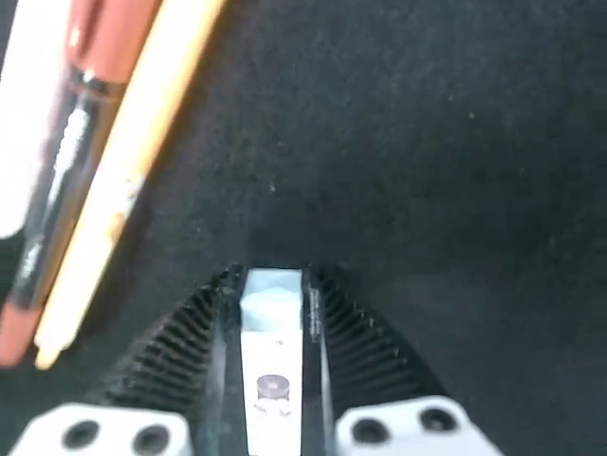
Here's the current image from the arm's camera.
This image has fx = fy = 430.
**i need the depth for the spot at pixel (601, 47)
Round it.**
10 cm

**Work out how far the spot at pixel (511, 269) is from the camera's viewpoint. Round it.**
13 cm

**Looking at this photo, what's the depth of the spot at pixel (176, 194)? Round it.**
13 cm

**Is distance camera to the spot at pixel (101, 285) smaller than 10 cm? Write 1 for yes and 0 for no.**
0

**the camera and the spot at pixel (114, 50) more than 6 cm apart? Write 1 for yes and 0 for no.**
1

